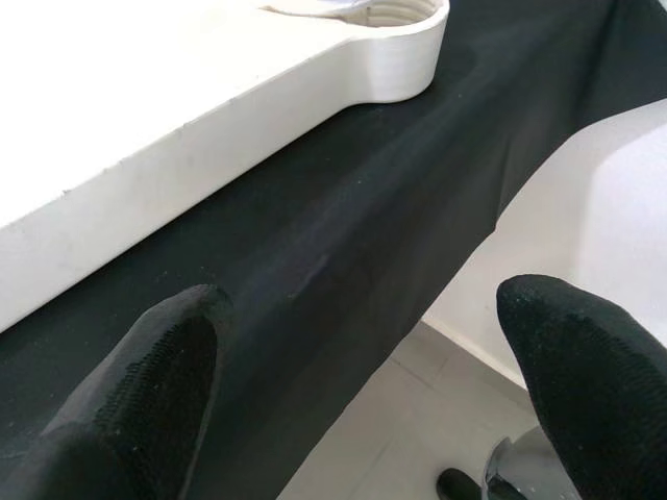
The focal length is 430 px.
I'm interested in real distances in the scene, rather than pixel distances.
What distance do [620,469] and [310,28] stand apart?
219mm

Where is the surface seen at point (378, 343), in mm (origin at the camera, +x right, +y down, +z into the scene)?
(24, 55, 249)

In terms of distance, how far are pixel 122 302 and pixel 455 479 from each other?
2.526 feet

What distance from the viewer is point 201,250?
179 millimetres

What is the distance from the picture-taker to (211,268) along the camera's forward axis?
0.174 m

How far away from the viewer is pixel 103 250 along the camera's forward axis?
172mm

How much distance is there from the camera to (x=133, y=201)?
0.170m

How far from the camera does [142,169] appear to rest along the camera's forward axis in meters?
0.164

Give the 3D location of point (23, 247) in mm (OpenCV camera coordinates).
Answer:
(-110, -1, 150)

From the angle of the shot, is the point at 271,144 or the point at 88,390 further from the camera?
the point at 271,144

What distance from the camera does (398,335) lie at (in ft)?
0.872

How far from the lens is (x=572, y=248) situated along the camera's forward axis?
1.798 ft

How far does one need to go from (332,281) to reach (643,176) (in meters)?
0.408

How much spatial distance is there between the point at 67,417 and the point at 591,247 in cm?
58.8

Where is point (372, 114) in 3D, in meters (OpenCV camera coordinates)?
(0.020, -0.075, 0.238)

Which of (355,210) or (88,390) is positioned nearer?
(88,390)

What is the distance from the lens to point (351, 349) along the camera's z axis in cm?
22.6

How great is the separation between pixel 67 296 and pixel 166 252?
4.0 cm

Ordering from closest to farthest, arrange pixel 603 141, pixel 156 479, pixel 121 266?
pixel 156 479
pixel 121 266
pixel 603 141

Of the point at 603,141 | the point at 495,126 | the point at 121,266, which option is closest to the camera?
the point at 121,266

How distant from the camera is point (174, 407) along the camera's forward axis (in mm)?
70

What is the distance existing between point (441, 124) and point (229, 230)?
0.129 m

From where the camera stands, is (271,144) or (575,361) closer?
(575,361)
